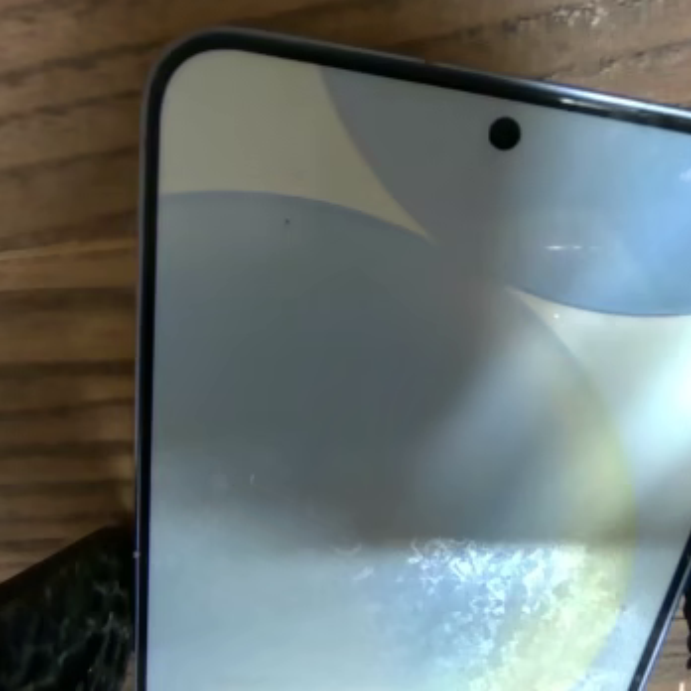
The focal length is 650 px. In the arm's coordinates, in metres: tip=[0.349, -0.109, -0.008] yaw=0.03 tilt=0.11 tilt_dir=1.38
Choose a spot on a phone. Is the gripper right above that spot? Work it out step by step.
Phone: pixel (479, 263)
Spot straight below the gripper: (420, 563)
Error right in the image ≈ 0.007 m
Error up in the image ≈ 0.047 m
Image right, in the arm's axes = (cos(yaw), sin(yaw)) = (cos(0.03), sin(0.03)) = (1.000, 0.030)
Image up, in the arm's axes = (-sin(yaw), cos(yaw)) = (-0.030, 1.000)
Move = error right * image right + error up * image up = 0.007 * (1.000, 0.030) + 0.047 * (-0.030, 1.000) = (0.006, 0.047) m
Target = tip + move = (0.349, -0.109) + (0.006, 0.047) = (0.355, -0.062) m
Distance to move = sqrt(0.006^2 + 0.047^2) = 0.047 m
Lined up (within 0.02 m)? 0.047 >= 0.02, so no
